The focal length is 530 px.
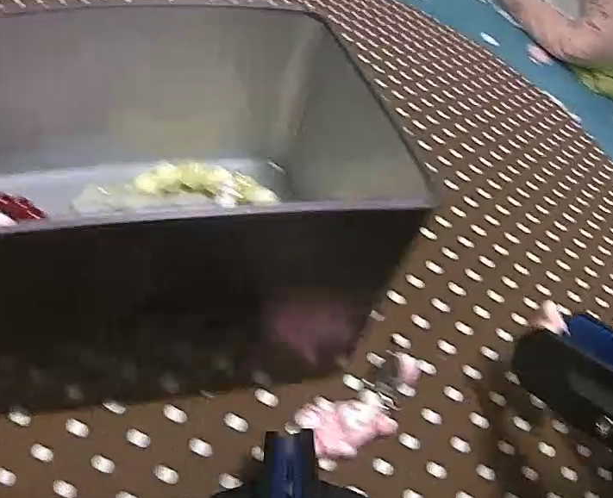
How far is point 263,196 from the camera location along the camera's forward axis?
182mm

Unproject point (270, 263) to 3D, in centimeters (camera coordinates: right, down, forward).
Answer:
(-0.7, 0.3, 10.1)

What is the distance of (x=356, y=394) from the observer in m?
0.151

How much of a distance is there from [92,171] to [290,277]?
0.367 ft

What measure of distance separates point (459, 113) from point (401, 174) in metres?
0.184

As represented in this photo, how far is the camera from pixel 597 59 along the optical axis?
1.195 m

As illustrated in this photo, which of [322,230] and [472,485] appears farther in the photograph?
[472,485]

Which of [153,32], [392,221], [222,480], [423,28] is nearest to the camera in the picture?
[392,221]

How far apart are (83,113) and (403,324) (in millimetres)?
128

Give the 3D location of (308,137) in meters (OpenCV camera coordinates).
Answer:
(0.001, -0.038, 0.179)

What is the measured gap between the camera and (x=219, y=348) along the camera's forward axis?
0.120 metres

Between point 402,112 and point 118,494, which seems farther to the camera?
point 402,112

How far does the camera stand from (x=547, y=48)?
1.285 metres

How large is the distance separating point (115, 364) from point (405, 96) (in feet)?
0.727

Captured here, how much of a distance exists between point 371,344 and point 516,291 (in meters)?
0.072

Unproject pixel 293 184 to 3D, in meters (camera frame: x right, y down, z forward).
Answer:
(-0.005, -0.023, 0.193)

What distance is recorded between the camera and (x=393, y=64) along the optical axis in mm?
305

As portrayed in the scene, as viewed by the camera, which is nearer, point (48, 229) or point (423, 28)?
point (48, 229)

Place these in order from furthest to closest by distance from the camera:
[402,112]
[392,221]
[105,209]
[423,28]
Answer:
[423,28], [402,112], [105,209], [392,221]

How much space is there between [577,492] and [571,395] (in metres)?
0.052

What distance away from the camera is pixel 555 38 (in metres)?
1.257

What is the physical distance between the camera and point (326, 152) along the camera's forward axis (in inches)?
6.53

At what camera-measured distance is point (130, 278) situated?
93mm
